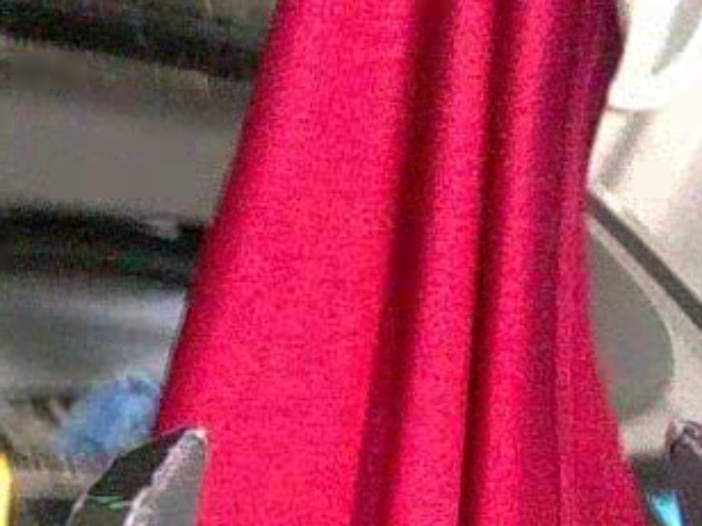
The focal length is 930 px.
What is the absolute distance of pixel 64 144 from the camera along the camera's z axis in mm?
446

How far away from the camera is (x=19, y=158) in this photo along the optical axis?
1.443ft

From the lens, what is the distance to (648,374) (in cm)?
41.1

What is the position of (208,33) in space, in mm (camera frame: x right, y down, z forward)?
(-72, -115, 474)

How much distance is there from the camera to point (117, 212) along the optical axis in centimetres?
48.1

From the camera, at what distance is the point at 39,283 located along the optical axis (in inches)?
19.67

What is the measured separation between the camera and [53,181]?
17.87 inches

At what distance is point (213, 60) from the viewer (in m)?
0.475

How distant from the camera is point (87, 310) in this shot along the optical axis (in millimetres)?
520

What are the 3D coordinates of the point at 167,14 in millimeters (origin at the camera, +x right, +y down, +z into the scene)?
(-91, -122, 465)

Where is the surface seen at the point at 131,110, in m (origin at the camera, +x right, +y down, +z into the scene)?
(-0.106, -0.073, 0.451)

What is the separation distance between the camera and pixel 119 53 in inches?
17.77
